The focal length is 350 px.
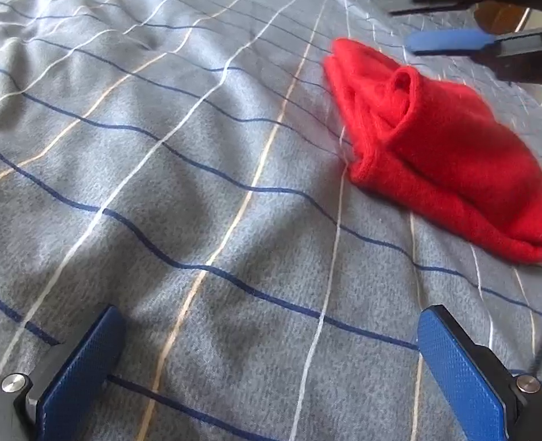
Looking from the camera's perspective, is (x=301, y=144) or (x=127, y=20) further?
(x=127, y=20)

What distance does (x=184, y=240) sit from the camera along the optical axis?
0.429ft

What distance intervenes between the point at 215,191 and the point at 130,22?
0.201 meters

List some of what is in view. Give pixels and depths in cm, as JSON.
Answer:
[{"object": "small red garment", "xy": [440, 152], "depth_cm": 19.3}, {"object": "grey checked bedspread", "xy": [101, 146], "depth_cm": 14.8}]

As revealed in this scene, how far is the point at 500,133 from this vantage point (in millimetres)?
211

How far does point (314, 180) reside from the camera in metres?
0.174

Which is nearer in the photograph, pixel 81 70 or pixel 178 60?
pixel 81 70

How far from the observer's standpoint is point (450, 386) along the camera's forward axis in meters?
0.081

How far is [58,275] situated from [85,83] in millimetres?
128

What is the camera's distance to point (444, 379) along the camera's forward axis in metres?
0.086

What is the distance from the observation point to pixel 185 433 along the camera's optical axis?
91 millimetres

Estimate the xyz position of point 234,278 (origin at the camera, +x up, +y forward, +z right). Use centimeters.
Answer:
(-2.1, 12.5, -1.3)

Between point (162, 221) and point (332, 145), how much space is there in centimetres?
12.8

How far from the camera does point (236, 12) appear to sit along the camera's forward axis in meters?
0.329

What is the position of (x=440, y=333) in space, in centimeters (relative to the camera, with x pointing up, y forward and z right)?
(-3.4, 9.2, 4.9)

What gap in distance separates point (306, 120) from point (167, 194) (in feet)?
0.401

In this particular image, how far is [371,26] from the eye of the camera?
0.547 metres

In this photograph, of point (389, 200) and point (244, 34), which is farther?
point (244, 34)
